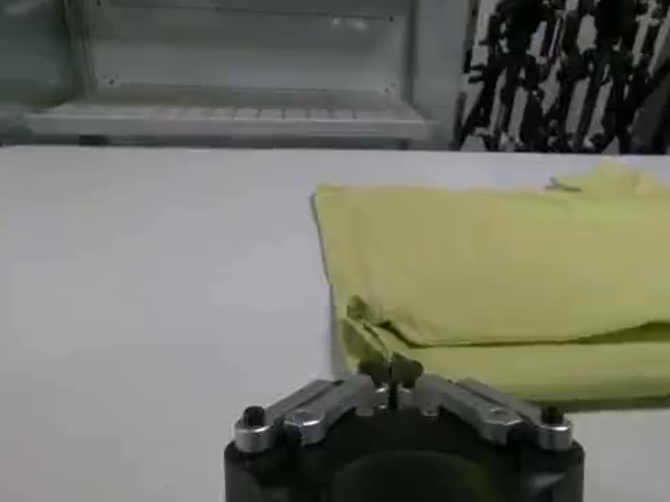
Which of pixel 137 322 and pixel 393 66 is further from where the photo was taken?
pixel 393 66

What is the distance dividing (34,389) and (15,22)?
1.09 meters

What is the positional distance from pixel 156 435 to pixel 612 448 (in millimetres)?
212

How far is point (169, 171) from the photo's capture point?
532mm

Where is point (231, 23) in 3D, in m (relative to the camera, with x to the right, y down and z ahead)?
(-0.285, -0.628, 1.266)

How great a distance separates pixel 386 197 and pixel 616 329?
23.7 centimetres

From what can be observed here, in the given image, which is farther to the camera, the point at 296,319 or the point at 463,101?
the point at 463,101

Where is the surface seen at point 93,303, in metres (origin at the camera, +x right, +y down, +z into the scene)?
(-0.156, 0.034, 0.300)

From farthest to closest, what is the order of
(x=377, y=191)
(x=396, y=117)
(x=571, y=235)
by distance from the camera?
(x=396, y=117) → (x=377, y=191) → (x=571, y=235)

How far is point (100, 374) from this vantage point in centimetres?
24.4

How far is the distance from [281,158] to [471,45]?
1.837 feet

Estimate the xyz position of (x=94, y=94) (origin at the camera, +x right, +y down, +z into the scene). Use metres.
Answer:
(-0.630, -0.411, 1.222)

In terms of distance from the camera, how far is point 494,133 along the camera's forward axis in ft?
3.98

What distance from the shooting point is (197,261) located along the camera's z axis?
35.3 centimetres

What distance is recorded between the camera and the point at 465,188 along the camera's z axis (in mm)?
511

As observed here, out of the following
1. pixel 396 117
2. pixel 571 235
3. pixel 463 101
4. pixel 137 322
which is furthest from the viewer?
pixel 396 117

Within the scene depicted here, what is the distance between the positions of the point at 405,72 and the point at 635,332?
1214 mm

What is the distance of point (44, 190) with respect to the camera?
18.53 inches

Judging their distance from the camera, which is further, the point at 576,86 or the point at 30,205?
the point at 576,86

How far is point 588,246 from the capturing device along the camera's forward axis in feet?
1.24

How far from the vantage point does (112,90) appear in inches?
49.99

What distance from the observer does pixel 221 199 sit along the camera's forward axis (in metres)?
0.46

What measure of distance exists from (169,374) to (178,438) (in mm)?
44
